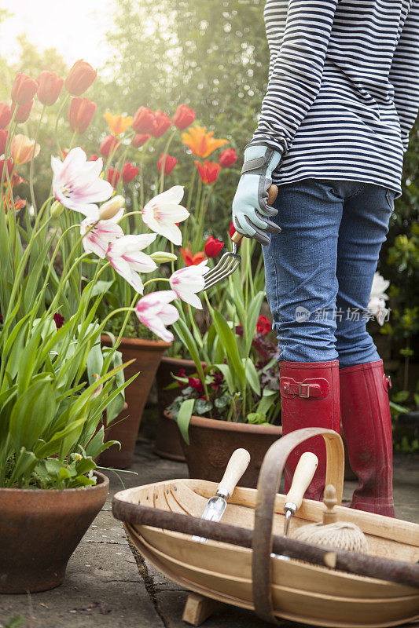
- i need the depth for the red wellington boot at (368, 435)
In feet, please. Roughly is fine.
- Roughly 7 feet.
- What distance separates the large clay pot at (134, 394) from the ball of garden twine at (333, 536)? In feet, please. Roughly is fine.
- I'd say 4 feet.
- Work out how far the potted plant at (228, 389) is from the hand fork at (233, 255). In feet, please. Roughly is fine.
- Roughly 2 feet.
- Give me the range from the camera to the potted plant at (228, 389). In feet, please. Roughly is fine.
- Looks like 9 feet.
- Let me know the depth of the large clay pot at (134, 394). In feet, please. Roughly is fine.
- Depth: 9 feet.
- Estimate the true distance between the gardening glove at (255, 194) and the red wellington boot at (368, 435). In feet, please. Roughly is fine.
- roughly 2 feet
